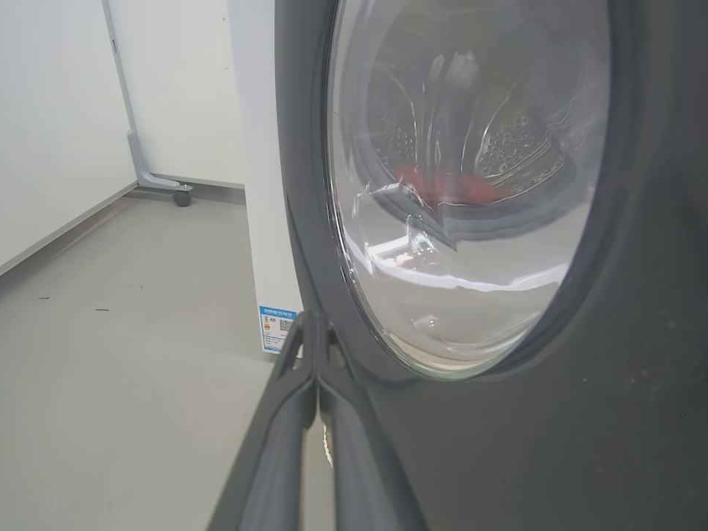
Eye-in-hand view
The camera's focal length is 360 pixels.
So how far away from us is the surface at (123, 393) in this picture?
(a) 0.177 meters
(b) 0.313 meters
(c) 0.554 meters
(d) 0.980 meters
(c)
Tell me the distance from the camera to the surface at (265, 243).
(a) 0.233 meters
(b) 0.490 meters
(b)
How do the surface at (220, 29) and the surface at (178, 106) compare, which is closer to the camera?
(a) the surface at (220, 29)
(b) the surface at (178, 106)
(a)
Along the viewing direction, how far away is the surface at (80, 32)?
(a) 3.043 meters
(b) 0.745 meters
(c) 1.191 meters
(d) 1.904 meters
(b)
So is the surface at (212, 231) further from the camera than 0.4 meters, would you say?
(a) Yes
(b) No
(a)
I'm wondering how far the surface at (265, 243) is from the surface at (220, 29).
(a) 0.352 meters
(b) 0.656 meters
(b)
